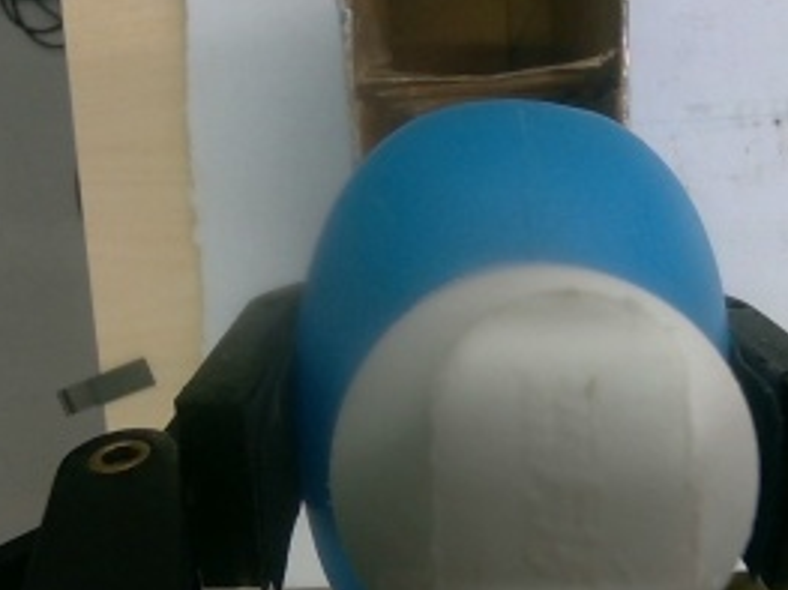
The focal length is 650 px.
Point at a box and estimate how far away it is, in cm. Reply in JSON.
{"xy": [483, 7], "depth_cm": 39.7}
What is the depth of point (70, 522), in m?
0.06
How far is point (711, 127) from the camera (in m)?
0.41
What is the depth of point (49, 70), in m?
1.08
